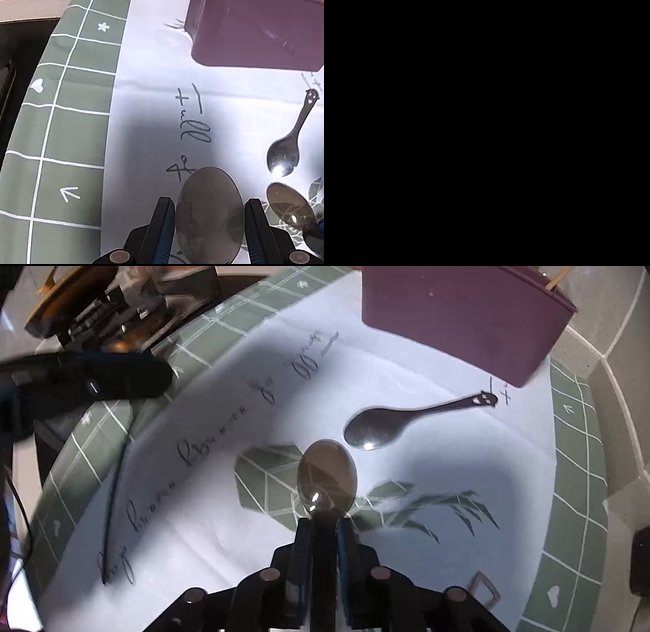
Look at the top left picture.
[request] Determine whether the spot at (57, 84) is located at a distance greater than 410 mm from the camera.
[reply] No
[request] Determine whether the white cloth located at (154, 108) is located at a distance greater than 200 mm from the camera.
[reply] Yes
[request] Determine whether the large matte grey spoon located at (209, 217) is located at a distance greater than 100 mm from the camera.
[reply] Yes
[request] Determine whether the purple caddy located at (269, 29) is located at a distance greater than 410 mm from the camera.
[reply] No
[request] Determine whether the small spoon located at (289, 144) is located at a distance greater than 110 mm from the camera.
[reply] Yes
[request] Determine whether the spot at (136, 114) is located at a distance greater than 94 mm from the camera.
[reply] Yes
